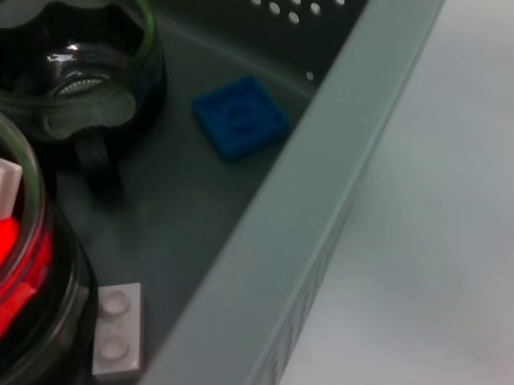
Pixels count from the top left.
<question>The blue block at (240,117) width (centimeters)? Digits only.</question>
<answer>3.4</answer>
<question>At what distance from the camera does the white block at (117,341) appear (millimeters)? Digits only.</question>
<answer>202</answer>
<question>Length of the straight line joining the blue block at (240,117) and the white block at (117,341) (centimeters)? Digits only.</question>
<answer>10.8</answer>
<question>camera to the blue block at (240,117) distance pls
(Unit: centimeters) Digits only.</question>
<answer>25.8</answer>
